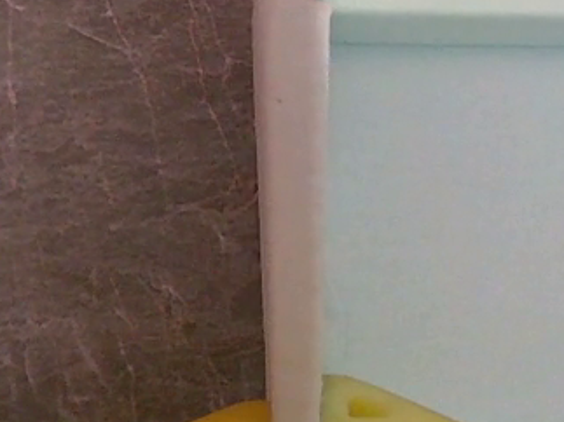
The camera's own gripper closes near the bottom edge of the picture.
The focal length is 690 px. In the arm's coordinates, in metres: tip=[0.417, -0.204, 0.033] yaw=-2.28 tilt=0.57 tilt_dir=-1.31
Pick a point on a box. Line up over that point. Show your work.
Box: at (557, 100)
Spot straight below the gripper: (255, 377)
Offset right in the image ≈ 0.051 m
Offset up in the image ≈ 0.045 m
Image right, in the arm's axes = (cos(yaw), sin(yaw)) = (cos(-2.28), sin(-2.28)) = (-0.651, -0.759)
Image up, in the arm's axes = (-sin(yaw), cos(yaw)) = (0.759, -0.651)
Move = offset right · image right + offset up · image up = 0.051 · (-0.651, -0.759) + 0.045 · (0.759, -0.651) = (0.001, -0.068) m
Goal = tip + move = (0.417, -0.204) + (0.001, -0.068) = (0.418, -0.272) m
Length of the move = √(0.001² + (-0.068)²) = 0.068 m
Lined up before moving (within 0.02 m)? 0.068 ≥ 0.02, so no
